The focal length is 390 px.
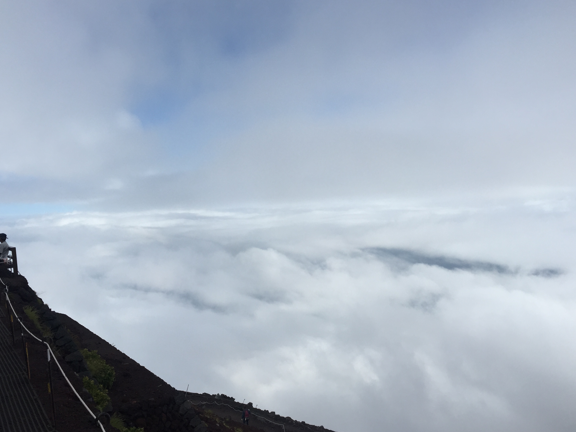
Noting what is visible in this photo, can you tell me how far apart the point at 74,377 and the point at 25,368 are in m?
1.16

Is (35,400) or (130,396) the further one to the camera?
(130,396)

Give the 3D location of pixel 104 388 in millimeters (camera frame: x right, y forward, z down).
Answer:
(-5793, 12119, 5426)

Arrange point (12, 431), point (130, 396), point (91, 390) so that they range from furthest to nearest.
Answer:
point (130, 396), point (91, 390), point (12, 431)

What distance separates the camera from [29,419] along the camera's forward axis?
731 centimetres

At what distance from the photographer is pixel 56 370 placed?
31.8 ft

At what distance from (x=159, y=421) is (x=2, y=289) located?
917 centimetres

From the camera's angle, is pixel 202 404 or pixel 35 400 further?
pixel 202 404

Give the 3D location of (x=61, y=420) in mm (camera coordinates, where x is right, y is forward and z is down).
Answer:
(-4399, 7442, 3958)

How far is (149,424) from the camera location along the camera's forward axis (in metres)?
11.8

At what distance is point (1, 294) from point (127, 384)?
6.47 metres

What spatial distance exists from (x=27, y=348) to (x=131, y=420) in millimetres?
3745

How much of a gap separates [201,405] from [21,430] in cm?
2565

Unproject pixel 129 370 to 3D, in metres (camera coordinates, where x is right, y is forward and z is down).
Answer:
(-6.26, 15.14, 6.05)

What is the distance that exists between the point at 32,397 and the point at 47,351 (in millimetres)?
932

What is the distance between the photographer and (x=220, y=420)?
71.9 feet

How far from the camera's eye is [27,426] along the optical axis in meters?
7.06

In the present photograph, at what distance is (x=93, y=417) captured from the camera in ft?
24.7

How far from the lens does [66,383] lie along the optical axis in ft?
29.7

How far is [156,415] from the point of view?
12.3 m

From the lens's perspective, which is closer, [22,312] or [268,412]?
[22,312]

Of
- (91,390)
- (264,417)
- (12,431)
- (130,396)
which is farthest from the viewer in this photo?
(264,417)

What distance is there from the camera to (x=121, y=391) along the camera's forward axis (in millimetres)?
13101
